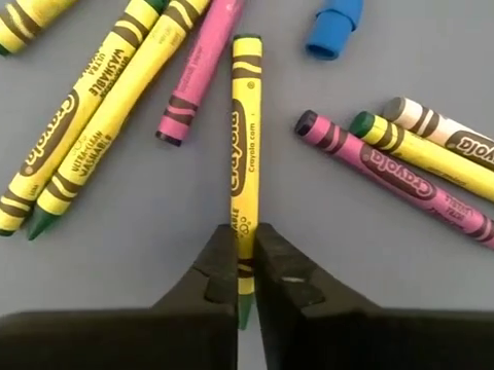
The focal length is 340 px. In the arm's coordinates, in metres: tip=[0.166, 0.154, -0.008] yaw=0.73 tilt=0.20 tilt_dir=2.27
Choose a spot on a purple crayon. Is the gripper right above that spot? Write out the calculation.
Purple crayon: at (322, 134)
Going straight down, the gripper lands at: (249, 239)
Gap right in the picture ≈ 0.021 m
Gap up in the picture ≈ 0.034 m
Picture right, in the arm's axes = (cos(yaw), sin(yaw)) = (cos(0.73), sin(0.73)) = (0.745, 0.667)
Picture up, in the arm's axes = (-sin(yaw), cos(yaw)) = (-0.667, 0.745)
Move = gap right × picture right + gap up × picture up = 0.021 × (0.745, 0.667) + 0.034 × (-0.667, 0.745) = (-0.007, 0.039) m
Goal = tip + move = (0.166, 0.154) + (-0.007, 0.039) = (0.159, 0.193) m
Length of the move = √((-0.007)² + 0.039²) = 0.040 m
Lined up (within 0.02 m)? 0.040 ≥ 0.02, so no
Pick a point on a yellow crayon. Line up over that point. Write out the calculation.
Yellow crayon: at (388, 137)
Going straight down, the gripper lands at: (249, 239)
Gap right in the picture ≈ 0.041 m
Gap up in the picture ≈ 0.033 m
Picture right, in the arm's axes = (cos(yaw), sin(yaw)) = (cos(0.73), sin(0.73)) = (0.745, 0.667)
Picture up, in the arm's axes = (-sin(yaw), cos(yaw)) = (-0.667, 0.745)
Move = gap right × picture right + gap up × picture up = 0.041 × (0.745, 0.667) + 0.033 × (-0.667, 0.745) = (0.009, 0.052) m
Goal = tip + move = (0.166, 0.154) + (0.009, 0.052) = (0.175, 0.206) m
Length of the move = √(0.009² + 0.052²) = 0.053 m
Lined up before the move (within 0.02 m)? 0.053 ≥ 0.02, so no
